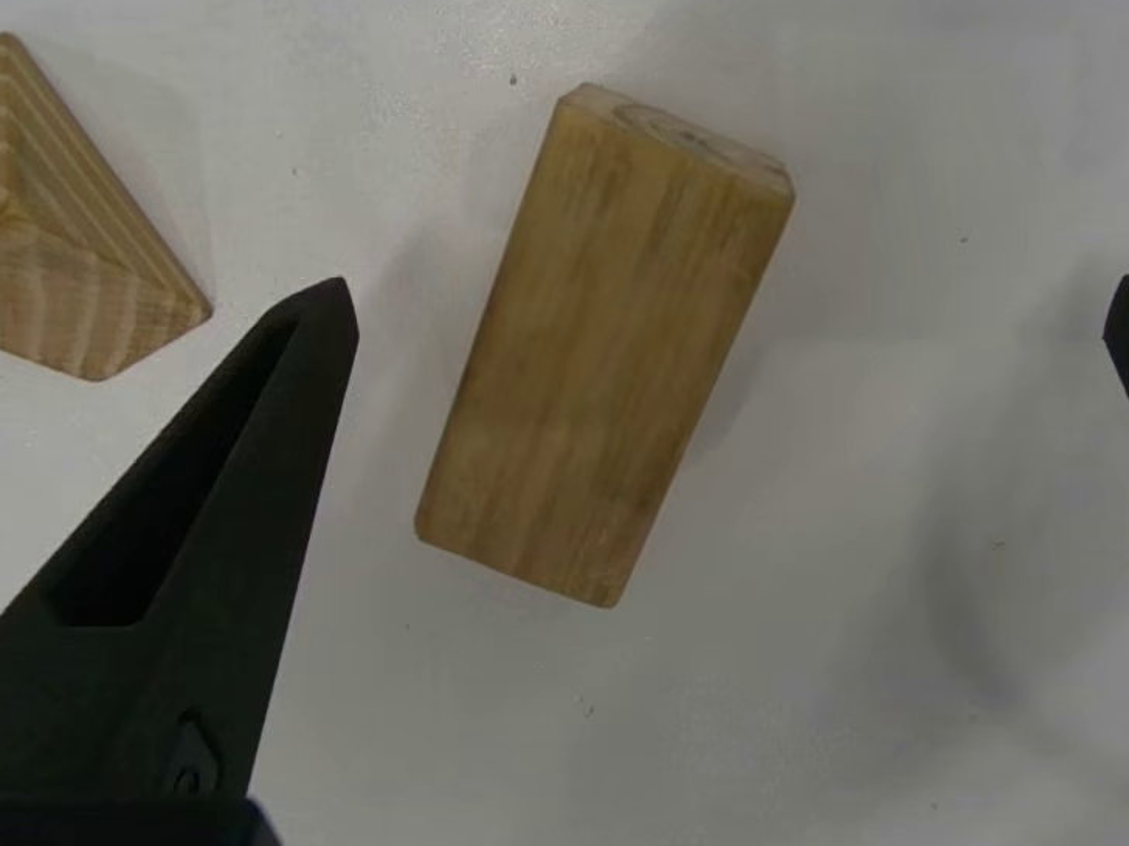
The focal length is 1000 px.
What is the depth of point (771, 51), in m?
0.135
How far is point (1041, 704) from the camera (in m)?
0.169
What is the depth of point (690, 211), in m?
0.112
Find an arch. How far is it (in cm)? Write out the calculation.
Position in the image: (602, 343)
Opposite edges: (487, 303), (710, 393)
Apparent size = sqrt((710 - 487)^2 + (393 - 303)^2) = 240 px
Actual size ≈ 2.8 cm
Distance from the camera = focal length * actual size / apparent size = 1000 * 2.8 / 240 = 11.7 cm
